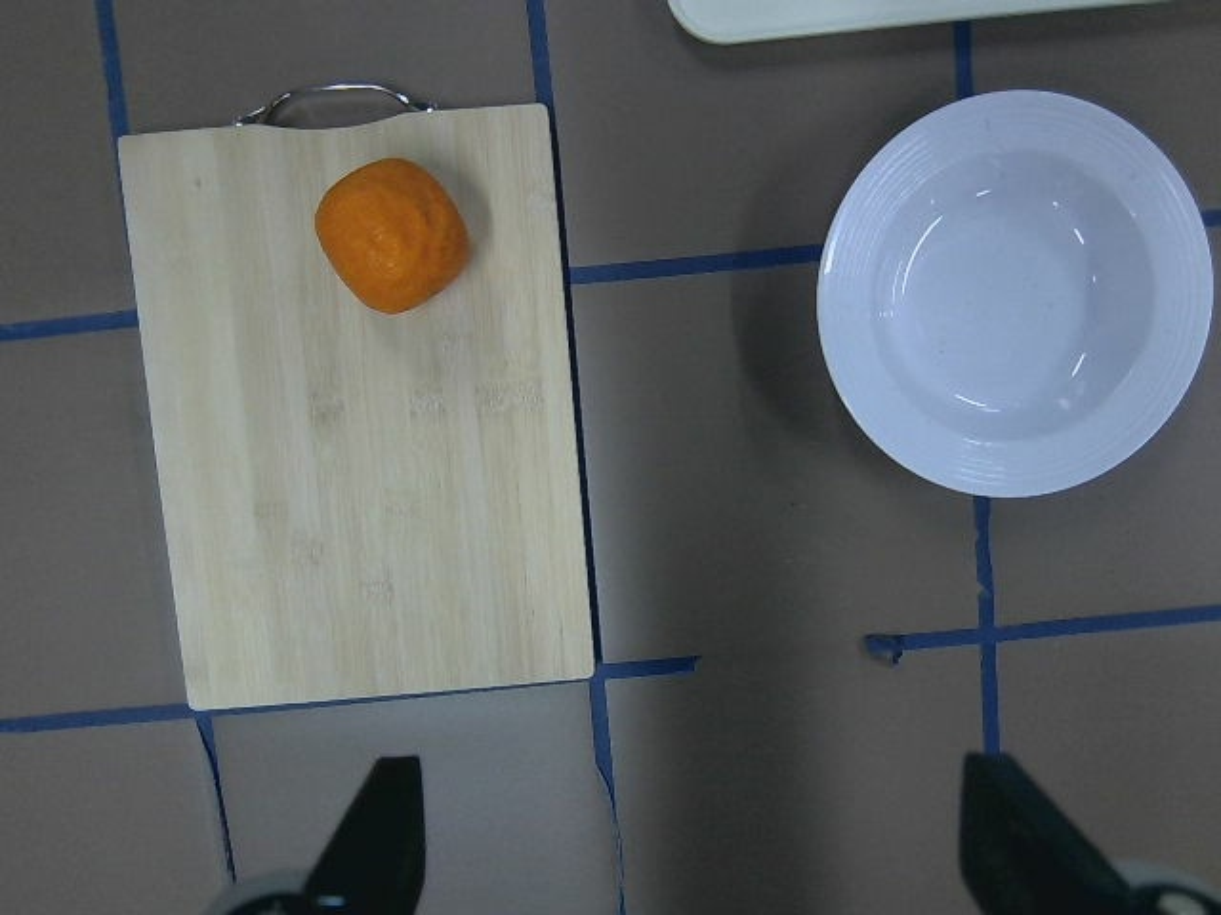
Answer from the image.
Operator: Before I do anything, I need to know how wide the orange is. Roughly is fine.
Robot: Looks like 68 mm.
Operator: Which of the round plate and the orange is the camera farther from?
Robot: The round plate is further away.
